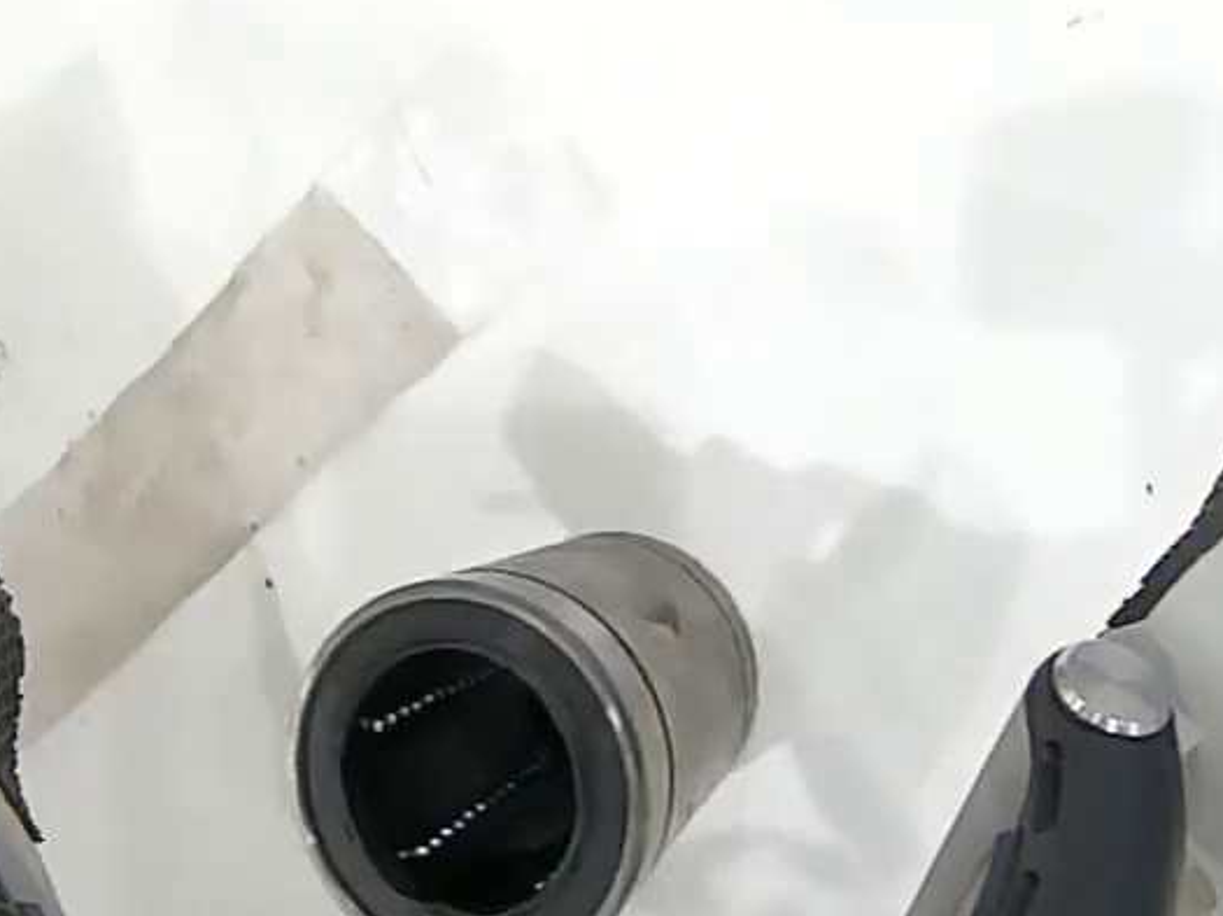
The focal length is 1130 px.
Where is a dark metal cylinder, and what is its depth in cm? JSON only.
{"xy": [506, 733], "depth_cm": 16.8}
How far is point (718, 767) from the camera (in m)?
0.181
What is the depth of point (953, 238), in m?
0.186
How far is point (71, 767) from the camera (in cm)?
25.4
